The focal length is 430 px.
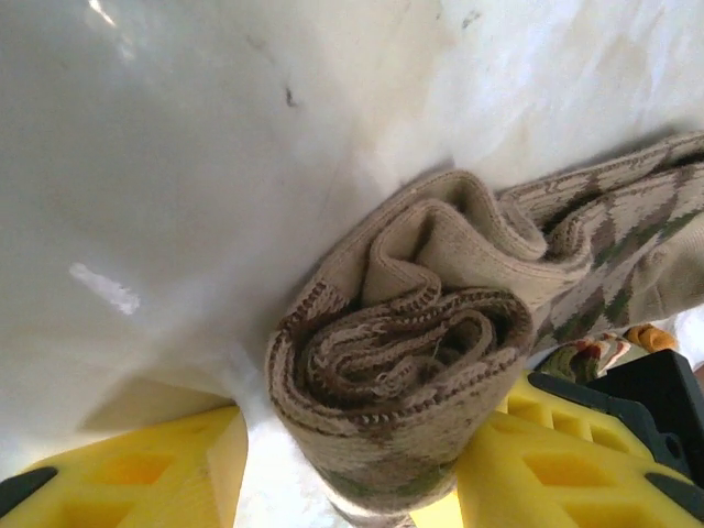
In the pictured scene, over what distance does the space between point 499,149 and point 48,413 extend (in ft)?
0.300

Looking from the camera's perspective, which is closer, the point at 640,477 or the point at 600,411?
the point at 640,477

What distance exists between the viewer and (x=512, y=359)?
66 mm

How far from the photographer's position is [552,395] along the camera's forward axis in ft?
0.402

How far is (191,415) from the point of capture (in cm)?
8.3

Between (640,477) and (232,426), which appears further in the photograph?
(232,426)

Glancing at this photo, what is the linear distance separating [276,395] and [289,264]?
2.1 centimetres

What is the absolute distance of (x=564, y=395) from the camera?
0.123 meters

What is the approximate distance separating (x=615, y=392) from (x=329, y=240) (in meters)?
0.138

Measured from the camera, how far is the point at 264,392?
92 millimetres

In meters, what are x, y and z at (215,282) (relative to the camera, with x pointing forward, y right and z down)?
(0.066, -0.020, 0.002)

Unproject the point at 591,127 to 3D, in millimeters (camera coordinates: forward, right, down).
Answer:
(103, 59, -34)

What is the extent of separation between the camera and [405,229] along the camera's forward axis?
0.078 meters

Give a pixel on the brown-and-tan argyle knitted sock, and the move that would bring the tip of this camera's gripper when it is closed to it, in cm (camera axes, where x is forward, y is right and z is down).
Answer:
[418, 330], offset (-1.8, 1.2, -2.3)

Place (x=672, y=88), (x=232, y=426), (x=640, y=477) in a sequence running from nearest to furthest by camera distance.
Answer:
1. (x=640, y=477)
2. (x=232, y=426)
3. (x=672, y=88)

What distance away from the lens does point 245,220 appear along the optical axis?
0.205 feet

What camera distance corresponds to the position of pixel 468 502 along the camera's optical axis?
3.21 inches

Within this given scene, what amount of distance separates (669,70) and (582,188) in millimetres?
38
